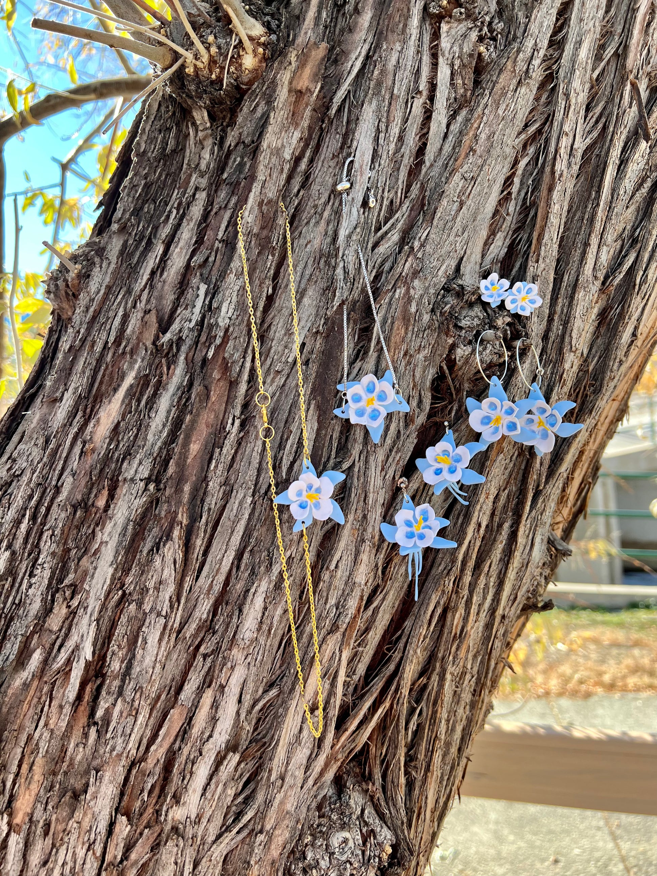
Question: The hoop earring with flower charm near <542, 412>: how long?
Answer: roughly 4.7 centimetres

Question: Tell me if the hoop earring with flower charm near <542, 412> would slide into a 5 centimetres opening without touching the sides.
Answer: yes

